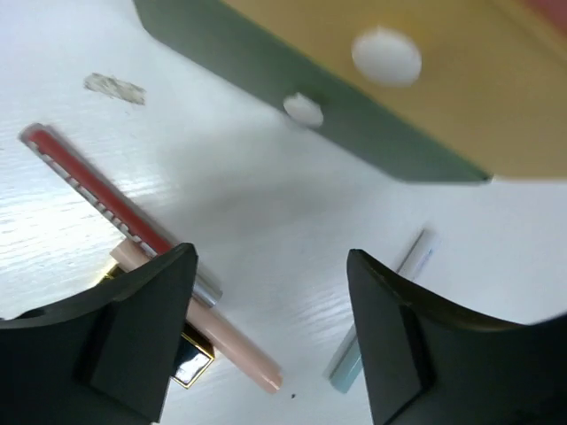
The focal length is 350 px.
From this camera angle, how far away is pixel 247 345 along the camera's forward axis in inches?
8.38

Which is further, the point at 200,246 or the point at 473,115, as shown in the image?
the point at 200,246

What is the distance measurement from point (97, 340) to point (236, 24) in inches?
4.61

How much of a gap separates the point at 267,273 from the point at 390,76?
14.1cm

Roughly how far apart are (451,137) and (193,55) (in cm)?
13.7

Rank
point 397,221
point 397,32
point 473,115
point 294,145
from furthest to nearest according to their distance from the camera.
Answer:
point 397,221 > point 294,145 > point 473,115 > point 397,32

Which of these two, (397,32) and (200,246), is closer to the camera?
(397,32)

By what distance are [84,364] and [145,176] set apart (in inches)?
5.60

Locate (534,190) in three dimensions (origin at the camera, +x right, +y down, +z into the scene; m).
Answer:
(0.198, -0.020, 0.271)

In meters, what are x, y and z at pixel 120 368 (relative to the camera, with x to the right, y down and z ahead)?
(-0.039, 0.036, 0.082)

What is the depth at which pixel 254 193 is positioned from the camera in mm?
212

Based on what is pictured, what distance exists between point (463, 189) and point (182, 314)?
0.217m

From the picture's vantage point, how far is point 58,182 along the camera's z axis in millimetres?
183

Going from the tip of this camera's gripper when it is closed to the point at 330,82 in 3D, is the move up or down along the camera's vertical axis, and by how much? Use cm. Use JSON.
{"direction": "up", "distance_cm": 7.1}

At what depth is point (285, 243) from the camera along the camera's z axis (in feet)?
0.719

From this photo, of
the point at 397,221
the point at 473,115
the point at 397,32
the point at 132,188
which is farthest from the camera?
the point at 397,221

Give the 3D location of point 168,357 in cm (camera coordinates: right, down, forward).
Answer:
(-3.9, 4.8, 11.7)

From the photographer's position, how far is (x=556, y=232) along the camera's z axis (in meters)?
0.281

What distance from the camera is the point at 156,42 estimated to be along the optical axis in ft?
0.626

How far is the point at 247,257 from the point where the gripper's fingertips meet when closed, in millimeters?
66

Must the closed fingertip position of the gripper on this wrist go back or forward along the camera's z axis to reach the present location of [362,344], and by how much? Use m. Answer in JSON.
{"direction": "back", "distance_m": 0.032}

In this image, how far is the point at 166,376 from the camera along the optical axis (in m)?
0.114

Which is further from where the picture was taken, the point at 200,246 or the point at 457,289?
the point at 457,289

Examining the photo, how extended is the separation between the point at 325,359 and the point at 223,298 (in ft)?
0.268

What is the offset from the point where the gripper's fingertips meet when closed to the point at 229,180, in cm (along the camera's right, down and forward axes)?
(-2.6, -3.8, 5.7)

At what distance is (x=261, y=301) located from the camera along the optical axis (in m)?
0.218

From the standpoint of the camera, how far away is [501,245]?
0.266 m
